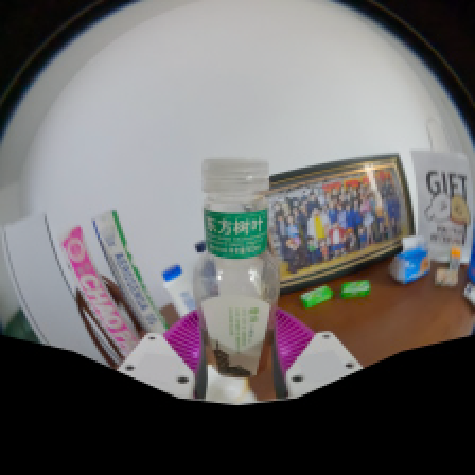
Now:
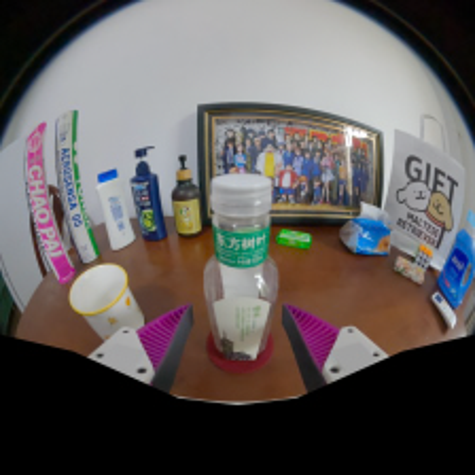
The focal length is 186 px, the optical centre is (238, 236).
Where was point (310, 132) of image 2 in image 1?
[344, 182]
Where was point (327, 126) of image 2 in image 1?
[356, 171]
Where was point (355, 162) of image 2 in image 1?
[385, 195]
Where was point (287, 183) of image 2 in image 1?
[337, 239]
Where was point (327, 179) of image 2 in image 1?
[369, 222]
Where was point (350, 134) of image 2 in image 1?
[375, 169]
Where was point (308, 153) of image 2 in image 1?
[348, 205]
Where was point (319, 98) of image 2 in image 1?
[339, 142]
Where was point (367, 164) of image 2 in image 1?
[395, 191]
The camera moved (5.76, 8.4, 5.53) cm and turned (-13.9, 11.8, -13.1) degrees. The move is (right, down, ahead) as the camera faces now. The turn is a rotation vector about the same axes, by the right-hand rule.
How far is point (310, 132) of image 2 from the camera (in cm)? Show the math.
In image 1: (344, 182)
Lens distortion: too large to triangulate
Estimated depth ≈ 43.9 cm
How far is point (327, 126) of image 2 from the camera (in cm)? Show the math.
In image 1: (356, 171)
Lens distortion: too large to triangulate
Estimated depth ≈ 42.7 cm
